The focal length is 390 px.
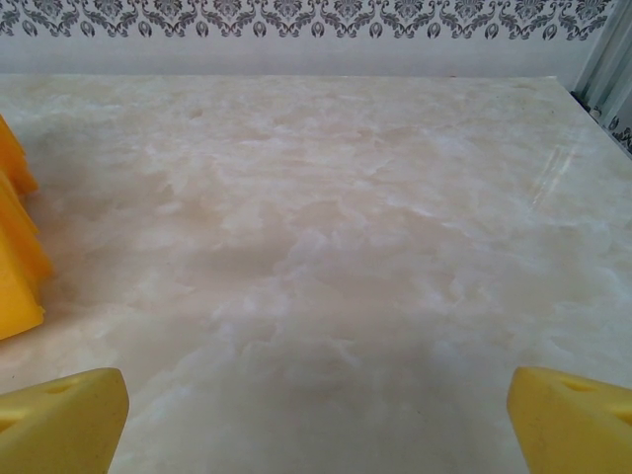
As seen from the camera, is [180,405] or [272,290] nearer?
[180,405]

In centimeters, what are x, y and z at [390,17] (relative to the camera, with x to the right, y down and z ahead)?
(7.5, -22.5, 38.7)

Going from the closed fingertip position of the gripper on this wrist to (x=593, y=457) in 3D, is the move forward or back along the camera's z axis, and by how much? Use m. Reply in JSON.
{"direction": "back", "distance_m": 0.025}

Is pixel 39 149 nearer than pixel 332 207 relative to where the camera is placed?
No

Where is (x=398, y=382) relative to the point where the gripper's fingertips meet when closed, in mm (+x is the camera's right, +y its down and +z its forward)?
(39, 33, 93)

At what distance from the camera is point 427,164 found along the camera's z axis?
308 mm

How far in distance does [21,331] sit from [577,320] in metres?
0.293

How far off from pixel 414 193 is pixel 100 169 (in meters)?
0.242

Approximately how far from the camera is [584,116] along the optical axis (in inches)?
14.31

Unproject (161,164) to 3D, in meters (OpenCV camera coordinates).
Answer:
(-0.122, -0.061, 0.306)

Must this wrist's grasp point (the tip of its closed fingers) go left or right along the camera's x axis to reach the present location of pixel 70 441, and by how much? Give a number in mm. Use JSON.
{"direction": "left", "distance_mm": 48}

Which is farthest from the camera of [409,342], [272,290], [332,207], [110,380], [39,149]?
[39,149]

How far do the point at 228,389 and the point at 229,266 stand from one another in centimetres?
7.7

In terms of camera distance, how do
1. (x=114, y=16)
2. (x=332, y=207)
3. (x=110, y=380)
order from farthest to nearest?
(x=114, y=16) → (x=332, y=207) → (x=110, y=380)

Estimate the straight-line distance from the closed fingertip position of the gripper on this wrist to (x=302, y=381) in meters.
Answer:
0.099

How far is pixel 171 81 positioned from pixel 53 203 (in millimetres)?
196

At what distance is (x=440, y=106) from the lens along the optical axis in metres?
0.374

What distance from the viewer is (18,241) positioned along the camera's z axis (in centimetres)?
19.7

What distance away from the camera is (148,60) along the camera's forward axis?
1.377 feet

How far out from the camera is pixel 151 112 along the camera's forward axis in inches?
14.31

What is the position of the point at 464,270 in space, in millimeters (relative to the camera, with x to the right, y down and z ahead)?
(90, 17, 234)

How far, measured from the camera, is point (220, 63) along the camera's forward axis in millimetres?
422

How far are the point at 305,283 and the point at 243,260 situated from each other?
0.140 feet

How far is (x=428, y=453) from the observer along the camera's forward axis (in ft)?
0.542

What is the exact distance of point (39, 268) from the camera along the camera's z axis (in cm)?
21.8

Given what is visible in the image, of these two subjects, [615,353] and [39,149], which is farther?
[39,149]

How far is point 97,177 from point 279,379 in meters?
0.218
